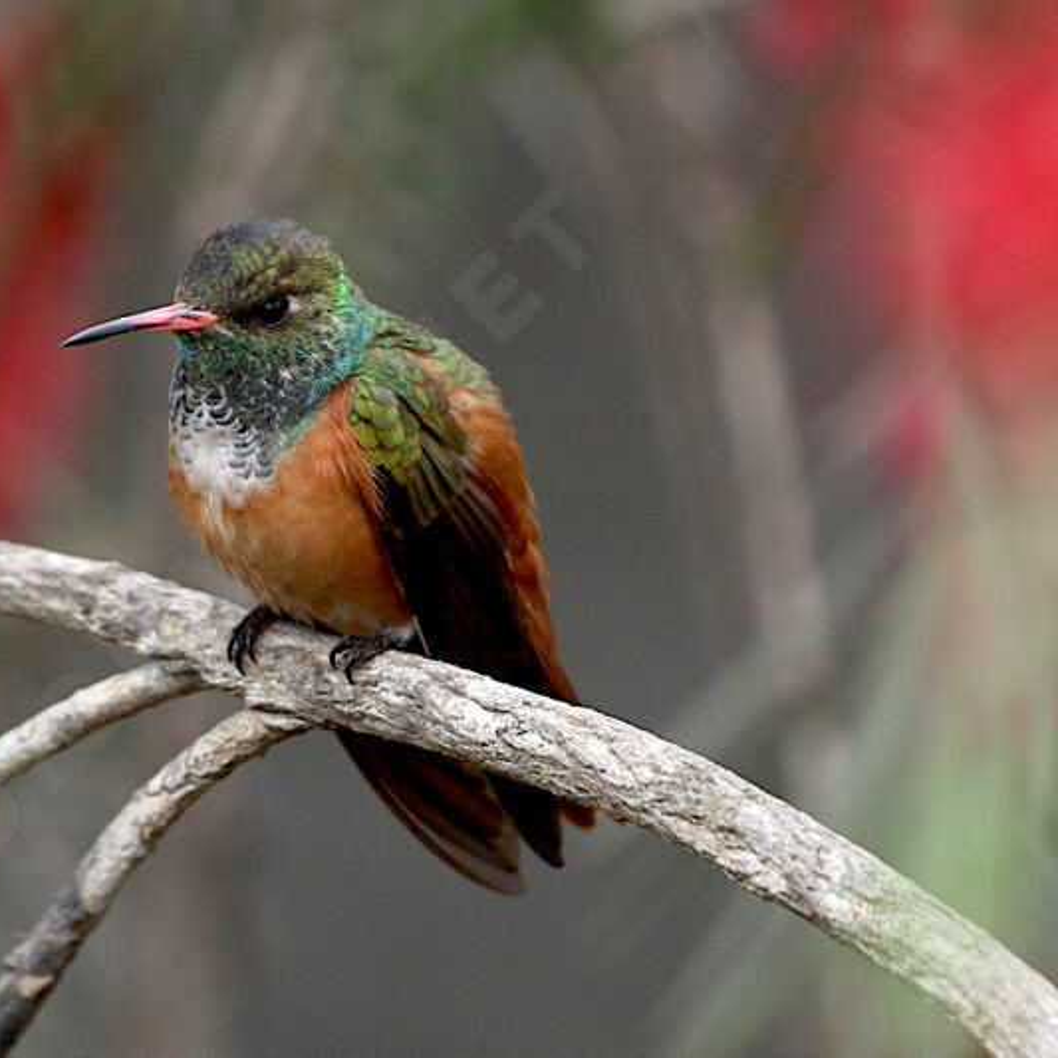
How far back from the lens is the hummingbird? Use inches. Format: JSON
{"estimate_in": 12.3}
